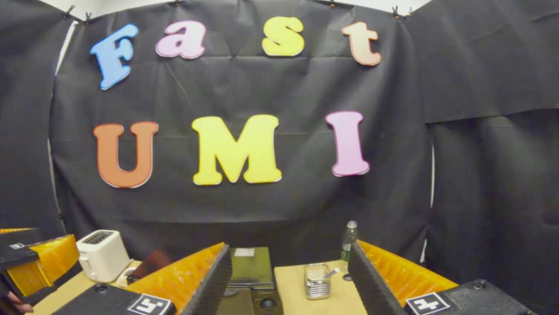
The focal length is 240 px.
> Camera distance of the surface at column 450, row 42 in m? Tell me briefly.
Around 0.720 m.
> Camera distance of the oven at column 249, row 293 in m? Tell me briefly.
Around 0.401 m.
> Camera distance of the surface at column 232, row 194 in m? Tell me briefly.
Around 0.896 m.
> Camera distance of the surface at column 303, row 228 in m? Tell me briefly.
Around 0.918 m.
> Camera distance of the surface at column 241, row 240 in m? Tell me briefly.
Around 0.886 m.
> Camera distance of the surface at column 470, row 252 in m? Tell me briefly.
Around 0.652 m.
